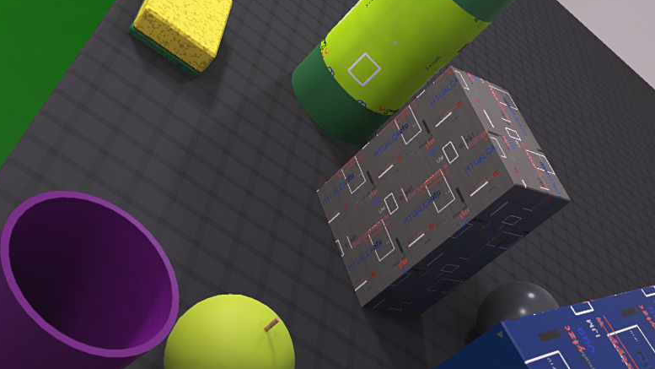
Length of the straight line joining the sponge near [182, 18] and the box near [438, 194]? Answer in cm. Answer: 22.8
How far is the box near [438, 194] from me, looking through this camera? Answer in cm. Answer: 57.5
Estimate the distance between the camera and the spot at pixel [486, 93]. Answer in cm. Answer: 59.8
What's the distance to the sponge near [182, 18] from the camera position? Answer in cm. Answer: 63.5
Along the viewing direction, how far away is the spot at pixel [394, 258]? Answer in cm. Answer: 59.3
Guess how far the spot at pixel [314, 75] is from the lens. Answer in cm. Answer: 72.1
Please report how much more distance separates the camera from the spot at pixel [322, 165] than from the spot at pixel [295, 327]. Answer in cm. Answer: 14.2
